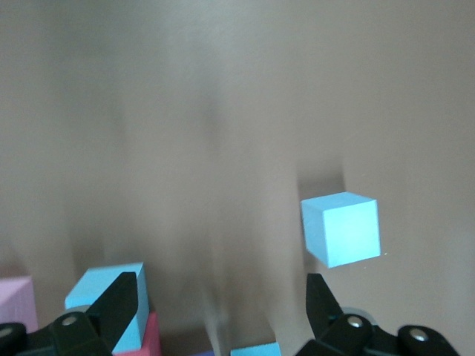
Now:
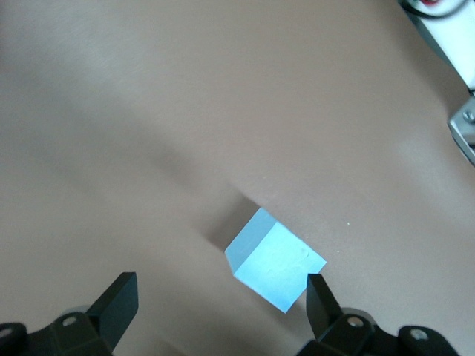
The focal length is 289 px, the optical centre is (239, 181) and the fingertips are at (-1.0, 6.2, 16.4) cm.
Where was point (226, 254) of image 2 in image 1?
[303, 206]
